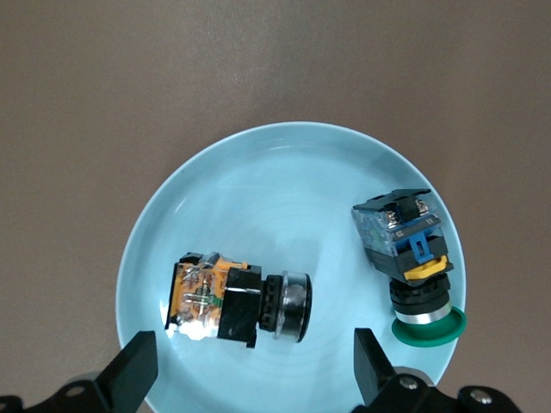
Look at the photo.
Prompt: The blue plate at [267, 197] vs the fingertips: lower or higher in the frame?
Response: higher

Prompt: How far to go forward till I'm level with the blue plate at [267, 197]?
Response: 2.7 centimetres

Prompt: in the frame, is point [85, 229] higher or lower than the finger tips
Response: higher

